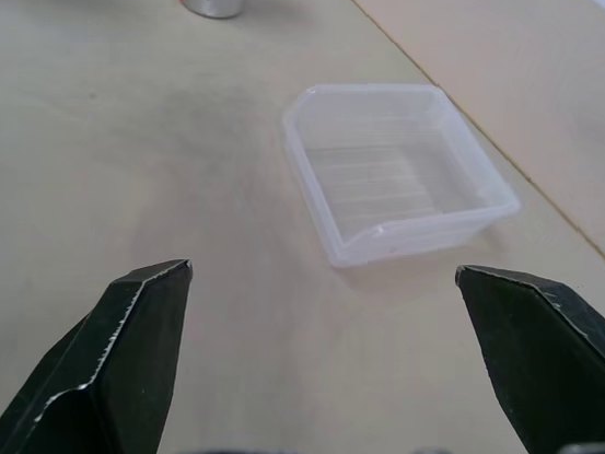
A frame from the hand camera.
Estimate how far from the lens the box at (x=396, y=170) is. [centimeters] Use a full sentence.
From the lens, the box at (x=396, y=170) is about 29.4cm away.
how far away is the point at (x=61, y=161) from the camera in this shot
[centimeters] Use a full sentence.
The point at (x=61, y=161) lies at roughly 22.6cm from the camera.
Roughly how far is the point at (x=94, y=447) from the box at (x=396, y=170) in the actual scene (centimeters)? Use a full sentence.
The direct distance between the point at (x=94, y=447) and the box at (x=396, y=170) works out to 26.2cm.
Depth of the point at (x=604, y=323) from the viewer (centimeters)? Use a full sentence.
The z-distance from the camera to the point at (x=604, y=323) is 6.8cm.
Which is closer to where the photo was taken from, the point at (x=94, y=447) or the point at (x=288, y=284)? Use a full sentence.
Between the point at (x=94, y=447) and the point at (x=288, y=284), the one more in the foreground is the point at (x=94, y=447).
